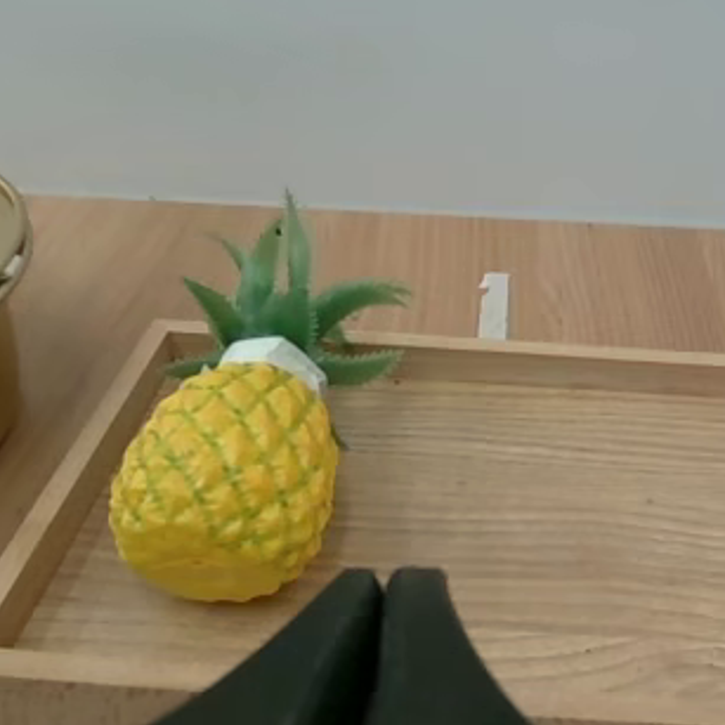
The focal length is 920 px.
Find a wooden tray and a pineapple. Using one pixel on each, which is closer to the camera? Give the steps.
Wooden tray: at (667, 534), depth ≈ 29.0 cm
Pineapple: at (220, 499), depth ≈ 23.3 cm
Compare the depths: 23.3 < 29.0
Closer: pineapple
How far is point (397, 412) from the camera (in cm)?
33.5
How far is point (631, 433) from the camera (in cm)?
33.0
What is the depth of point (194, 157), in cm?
47.5
